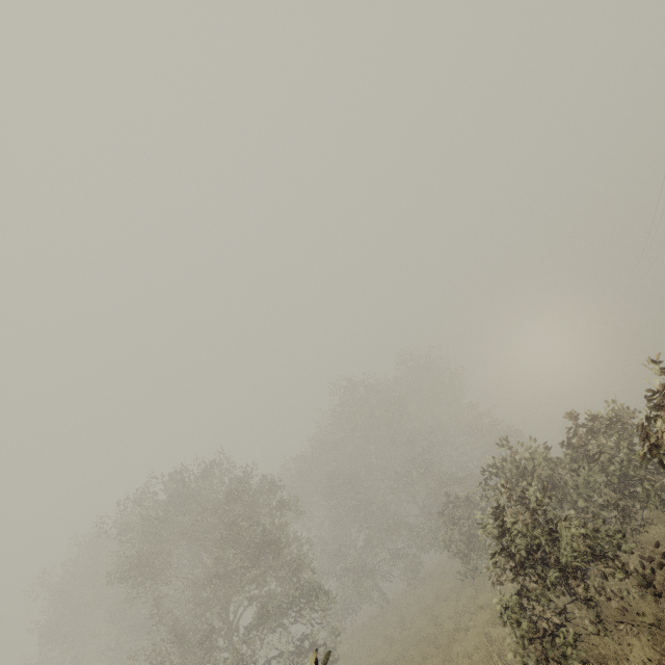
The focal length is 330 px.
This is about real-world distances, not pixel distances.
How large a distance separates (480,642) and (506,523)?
4.90 m

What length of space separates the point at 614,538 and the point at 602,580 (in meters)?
3.66

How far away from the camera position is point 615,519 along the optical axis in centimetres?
752

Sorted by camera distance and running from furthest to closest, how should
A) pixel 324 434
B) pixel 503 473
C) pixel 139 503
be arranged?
1. pixel 324 434
2. pixel 139 503
3. pixel 503 473

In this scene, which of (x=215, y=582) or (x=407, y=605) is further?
(x=407, y=605)

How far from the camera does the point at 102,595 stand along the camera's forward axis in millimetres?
22703

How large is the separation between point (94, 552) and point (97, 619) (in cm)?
641

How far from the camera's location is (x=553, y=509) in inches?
350

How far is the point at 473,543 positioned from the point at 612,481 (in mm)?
9840

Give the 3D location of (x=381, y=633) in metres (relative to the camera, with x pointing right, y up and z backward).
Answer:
(2.64, -16.07, -17.77)

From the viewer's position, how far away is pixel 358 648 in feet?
62.6

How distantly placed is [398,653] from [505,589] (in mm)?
4923

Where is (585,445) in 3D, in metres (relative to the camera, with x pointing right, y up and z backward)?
(6.70, -2.99, -8.80)

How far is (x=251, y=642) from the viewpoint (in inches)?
519

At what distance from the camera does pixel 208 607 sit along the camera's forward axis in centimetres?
1561

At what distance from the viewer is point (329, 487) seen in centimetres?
2708

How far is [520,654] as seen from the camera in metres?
5.66

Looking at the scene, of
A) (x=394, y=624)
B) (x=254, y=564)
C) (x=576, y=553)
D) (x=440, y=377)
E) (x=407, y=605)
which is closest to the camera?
(x=576, y=553)

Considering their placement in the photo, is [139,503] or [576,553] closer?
[576,553]

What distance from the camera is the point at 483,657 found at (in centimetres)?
795

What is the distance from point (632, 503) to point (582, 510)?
1.20 meters

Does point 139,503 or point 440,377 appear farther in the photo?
point 440,377
